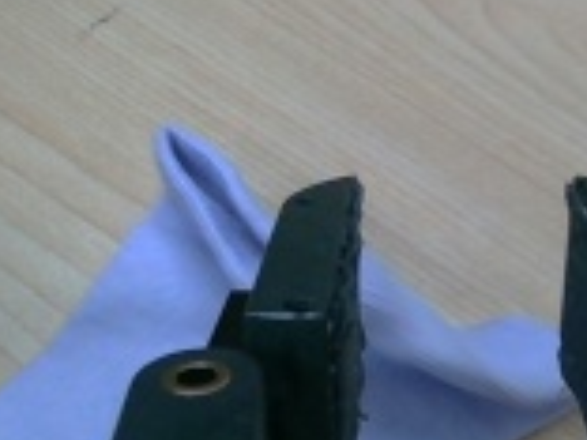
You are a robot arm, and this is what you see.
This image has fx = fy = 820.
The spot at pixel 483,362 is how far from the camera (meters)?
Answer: The depth is 0.147 m.
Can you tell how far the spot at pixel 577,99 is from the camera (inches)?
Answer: Somewhere near 7.5 in.
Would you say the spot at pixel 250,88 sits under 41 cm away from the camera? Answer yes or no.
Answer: Yes
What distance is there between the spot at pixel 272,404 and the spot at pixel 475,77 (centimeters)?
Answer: Approximately 14.7 cm.
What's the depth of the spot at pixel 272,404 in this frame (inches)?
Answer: 2.9 in or so.
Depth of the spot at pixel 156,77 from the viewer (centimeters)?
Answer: The depth is 22.7 cm.
